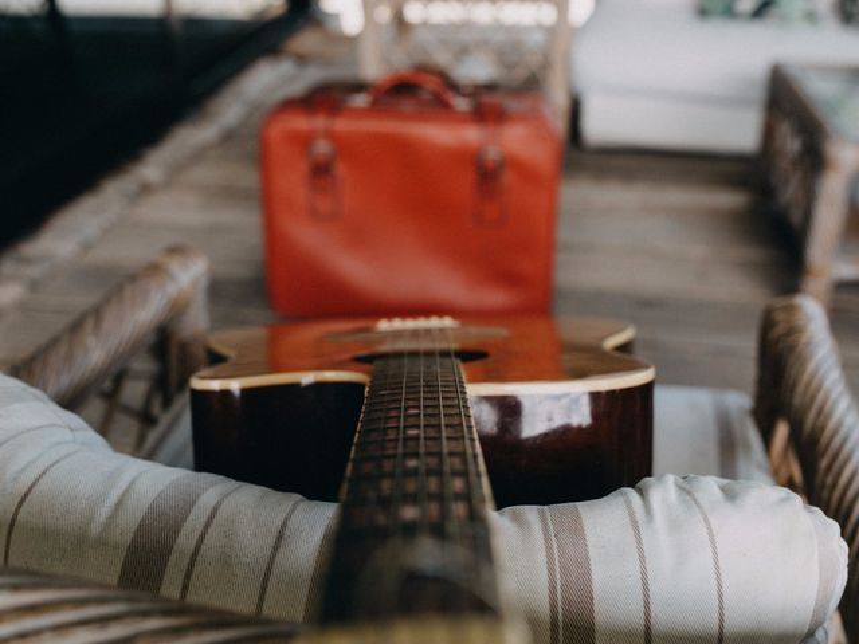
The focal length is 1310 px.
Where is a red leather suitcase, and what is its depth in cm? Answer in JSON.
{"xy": [411, 200], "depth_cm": 205.9}
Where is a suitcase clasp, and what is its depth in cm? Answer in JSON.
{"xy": [322, 179], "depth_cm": 203.7}
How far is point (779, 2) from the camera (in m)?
2.987
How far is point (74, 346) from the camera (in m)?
1.366
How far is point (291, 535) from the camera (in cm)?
100.9
